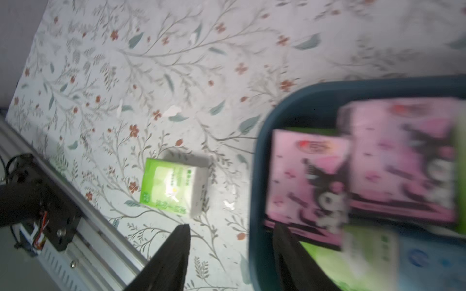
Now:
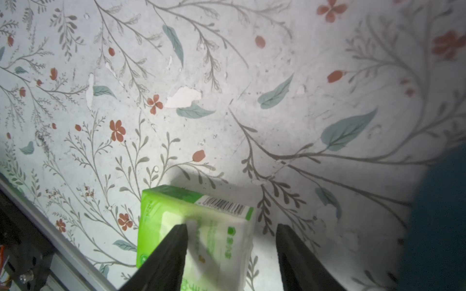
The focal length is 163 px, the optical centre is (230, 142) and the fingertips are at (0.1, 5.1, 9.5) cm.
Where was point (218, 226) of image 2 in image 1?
[183, 170]
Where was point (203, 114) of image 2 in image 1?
[183, 119]
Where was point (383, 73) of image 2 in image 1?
[263, 97]
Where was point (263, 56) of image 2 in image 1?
[212, 89]
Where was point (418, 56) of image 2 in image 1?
[275, 90]
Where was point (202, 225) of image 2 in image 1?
[175, 171]
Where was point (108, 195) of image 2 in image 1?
[124, 171]
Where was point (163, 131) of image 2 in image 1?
[160, 129]
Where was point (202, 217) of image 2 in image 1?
[176, 167]
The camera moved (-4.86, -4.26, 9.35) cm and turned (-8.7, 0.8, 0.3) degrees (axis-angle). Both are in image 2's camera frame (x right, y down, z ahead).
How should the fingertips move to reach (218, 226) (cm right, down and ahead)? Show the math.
Same point in image 1: (183, 170)
Lens distortion: small
With the camera's turn undone = (183, 170) rotated by (8.7, -0.8, -0.3) degrees = (181, 145)
Shift in y = 145 - 226 = -81 px
Pixels from centre = 145 - 142 = 3 px
Depth = (focal length * move down - pixels from centre * move ahead) / shift = (163 * (-4.26) - 3 * 9.35) / (-81) = (-694.38 - 28.05) / (-81) = -722.43 / (-81) = 8.9 cm
Right of the camera: about -0.7 cm
Down from the camera: about 4.3 cm
From the fingertips = (right, down, depth) - fingertips = (-0.7, 4.3, 8.9) - (0.1, 5.1, 9.5) = (-0.8, -0.8, -0.6) cm
Between the fingers? yes
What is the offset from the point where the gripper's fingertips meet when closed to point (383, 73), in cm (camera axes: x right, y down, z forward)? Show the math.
Same point in image 1: (263, 97)
Lens distortion: small
With the camera's turn undone = (263, 97) rotated by (8.7, -0.8, -0.3) degrees = (262, 69)
Shift in x = 262 - 383 = -121 px
Pixels from centre = 262 - 230 = 32 px
Depth = (focal length * move right - pixels from centre * move ahead) / shift = (163 * (-4.86) - 32 * 9.35) / (-121) = (-792.18 - 299.2) / (-121) = -1091.38 / (-121) = 9.0 cm
Right of the camera: about 8.5 cm
Down from the camera: about -3.5 cm
From the fingertips = (right, down, depth) - fingertips = (8.5, -3.5, 9.0) - (0.1, 5.1, 9.5) = (8.4, -8.6, -0.5) cm
Between the fingers? no
